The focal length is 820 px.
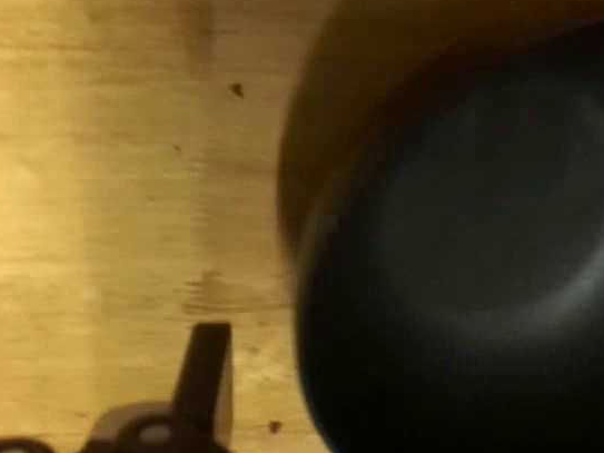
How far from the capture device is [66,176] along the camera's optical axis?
0.271m

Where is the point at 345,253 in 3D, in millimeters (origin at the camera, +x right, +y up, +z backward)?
(15, -9, -279)

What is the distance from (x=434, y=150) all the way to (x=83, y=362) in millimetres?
152

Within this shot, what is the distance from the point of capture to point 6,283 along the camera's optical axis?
28.7 centimetres

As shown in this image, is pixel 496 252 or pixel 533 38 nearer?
pixel 533 38

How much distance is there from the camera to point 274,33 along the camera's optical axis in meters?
0.258

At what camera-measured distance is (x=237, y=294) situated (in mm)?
303

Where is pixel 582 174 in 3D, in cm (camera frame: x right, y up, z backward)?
(10.0, 1.9, -29.2)

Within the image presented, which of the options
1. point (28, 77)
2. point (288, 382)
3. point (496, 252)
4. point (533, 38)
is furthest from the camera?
point (288, 382)

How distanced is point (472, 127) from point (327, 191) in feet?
0.215

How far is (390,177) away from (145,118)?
0.085 meters

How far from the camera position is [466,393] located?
0.308 m

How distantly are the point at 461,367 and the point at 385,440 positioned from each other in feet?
0.178

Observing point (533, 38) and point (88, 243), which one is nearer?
point (533, 38)

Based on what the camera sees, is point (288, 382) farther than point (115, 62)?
Yes

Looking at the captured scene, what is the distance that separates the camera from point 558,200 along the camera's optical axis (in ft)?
0.970

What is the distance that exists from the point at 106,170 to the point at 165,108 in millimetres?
30

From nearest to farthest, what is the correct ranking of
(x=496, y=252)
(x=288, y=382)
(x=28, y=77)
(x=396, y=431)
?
(x=28, y=77) < (x=396, y=431) < (x=496, y=252) < (x=288, y=382)

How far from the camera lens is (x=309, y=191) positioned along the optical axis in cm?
28.6

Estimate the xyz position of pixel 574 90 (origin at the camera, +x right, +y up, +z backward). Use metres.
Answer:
(0.091, 0.045, -0.275)

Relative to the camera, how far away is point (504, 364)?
31.5cm

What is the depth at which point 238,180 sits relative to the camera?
0.281m
